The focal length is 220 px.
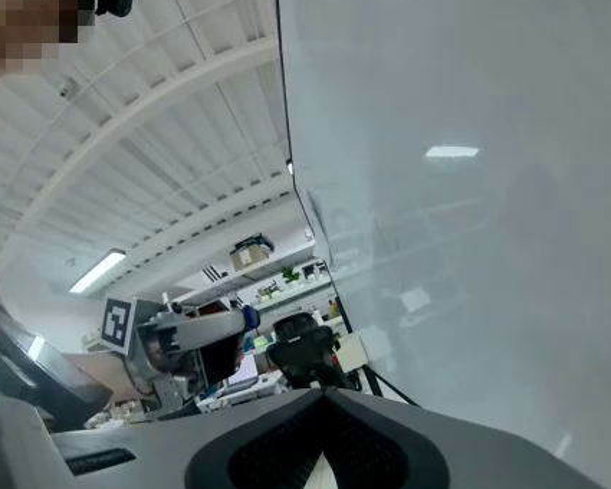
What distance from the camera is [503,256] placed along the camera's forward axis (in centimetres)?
14.6

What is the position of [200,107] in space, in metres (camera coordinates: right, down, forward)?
(-1.013, -1.336, 1.861)

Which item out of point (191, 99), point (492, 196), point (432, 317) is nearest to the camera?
point (492, 196)

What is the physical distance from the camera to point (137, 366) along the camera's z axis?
18.9 centimetres

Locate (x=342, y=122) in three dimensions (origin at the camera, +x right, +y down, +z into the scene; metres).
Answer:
(0.064, -0.219, 0.366)

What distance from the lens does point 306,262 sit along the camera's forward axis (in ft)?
10.317

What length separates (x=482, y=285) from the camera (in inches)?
6.99

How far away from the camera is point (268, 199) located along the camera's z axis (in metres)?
3.850

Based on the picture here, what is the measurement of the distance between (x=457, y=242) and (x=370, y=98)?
0.218m

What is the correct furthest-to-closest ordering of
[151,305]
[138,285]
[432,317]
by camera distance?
1. [138,285]
2. [432,317]
3. [151,305]

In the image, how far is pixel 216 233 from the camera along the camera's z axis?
12.802 ft

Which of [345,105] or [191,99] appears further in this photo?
[191,99]

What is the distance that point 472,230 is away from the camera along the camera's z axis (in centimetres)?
17.6

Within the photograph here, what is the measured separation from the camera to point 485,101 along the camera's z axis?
0.392 ft

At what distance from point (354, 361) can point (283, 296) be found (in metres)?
1.933

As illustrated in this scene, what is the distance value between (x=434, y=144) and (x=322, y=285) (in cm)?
257.7

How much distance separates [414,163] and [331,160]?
11.29 inches

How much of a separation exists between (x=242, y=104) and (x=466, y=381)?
2.561 meters

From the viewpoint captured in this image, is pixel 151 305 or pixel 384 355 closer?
pixel 151 305

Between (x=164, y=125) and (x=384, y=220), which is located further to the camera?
(x=164, y=125)

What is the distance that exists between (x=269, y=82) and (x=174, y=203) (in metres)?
2.130

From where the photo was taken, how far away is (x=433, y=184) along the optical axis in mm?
211

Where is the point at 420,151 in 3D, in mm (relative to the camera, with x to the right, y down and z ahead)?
(123, -105, 214)
